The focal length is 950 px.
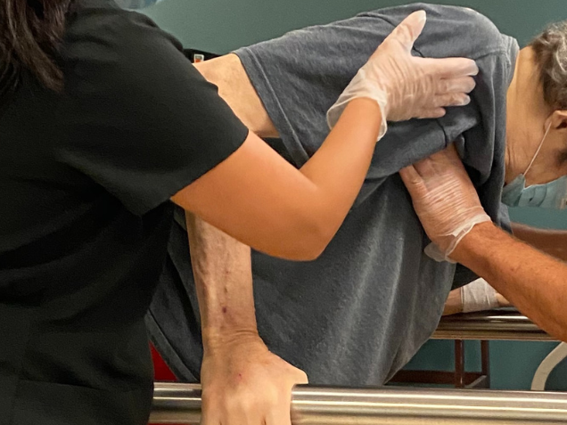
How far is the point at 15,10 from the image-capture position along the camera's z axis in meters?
0.88

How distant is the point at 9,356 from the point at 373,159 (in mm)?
560

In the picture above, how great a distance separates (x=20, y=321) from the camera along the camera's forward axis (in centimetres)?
94

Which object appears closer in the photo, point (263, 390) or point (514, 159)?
point (263, 390)

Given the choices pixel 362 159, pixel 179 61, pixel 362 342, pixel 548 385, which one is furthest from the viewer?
pixel 548 385

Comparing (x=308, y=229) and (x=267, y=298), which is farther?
(x=267, y=298)

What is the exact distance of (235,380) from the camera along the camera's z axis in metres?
1.08

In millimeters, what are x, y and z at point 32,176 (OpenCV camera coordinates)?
(-227, -32, 913)

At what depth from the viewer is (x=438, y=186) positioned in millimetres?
1375

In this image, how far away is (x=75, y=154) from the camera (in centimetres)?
89

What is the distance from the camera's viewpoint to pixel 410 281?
145cm

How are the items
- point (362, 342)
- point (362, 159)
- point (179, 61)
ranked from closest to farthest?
point (179, 61) < point (362, 159) < point (362, 342)

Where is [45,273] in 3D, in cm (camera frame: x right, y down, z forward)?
(-22, 6, 94)

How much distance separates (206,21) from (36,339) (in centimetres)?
413

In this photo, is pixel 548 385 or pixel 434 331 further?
pixel 548 385

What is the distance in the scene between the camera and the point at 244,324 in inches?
47.1

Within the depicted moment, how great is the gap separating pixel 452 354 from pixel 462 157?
3215mm

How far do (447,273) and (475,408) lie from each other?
56 cm

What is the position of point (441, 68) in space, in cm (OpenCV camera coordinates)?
(21, -19, 127)

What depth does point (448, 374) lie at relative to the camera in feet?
14.3

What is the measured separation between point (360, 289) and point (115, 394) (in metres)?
0.45

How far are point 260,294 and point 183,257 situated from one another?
0.12 m

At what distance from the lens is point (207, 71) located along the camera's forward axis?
130 cm
